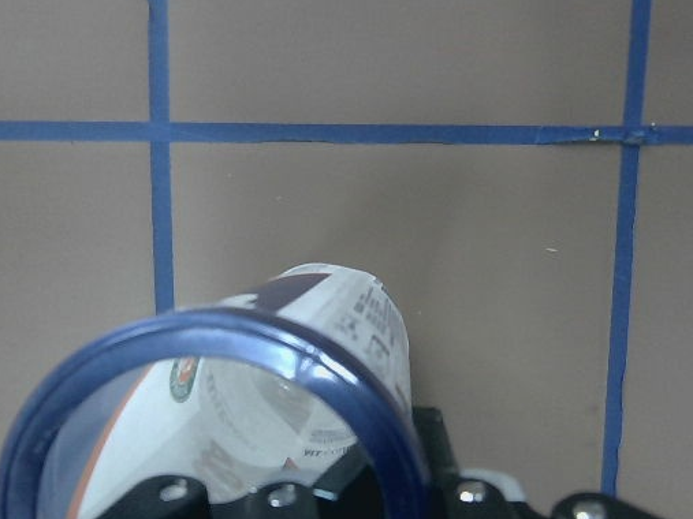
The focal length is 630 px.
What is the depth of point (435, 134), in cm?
32.6
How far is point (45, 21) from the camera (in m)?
0.318
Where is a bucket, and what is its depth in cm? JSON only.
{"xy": [163, 406], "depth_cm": 16.5}
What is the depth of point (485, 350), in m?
0.333
